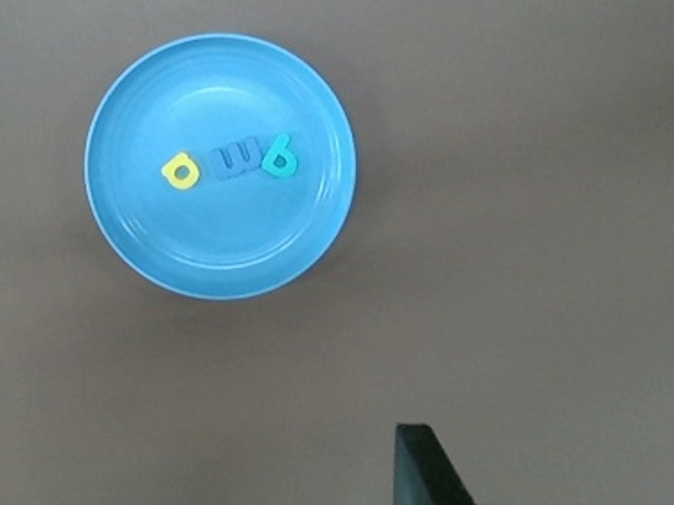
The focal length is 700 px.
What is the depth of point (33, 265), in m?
0.546
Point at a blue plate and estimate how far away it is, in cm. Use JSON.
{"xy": [220, 142], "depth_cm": 52.6}
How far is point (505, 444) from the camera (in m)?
0.582
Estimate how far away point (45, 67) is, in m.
0.518
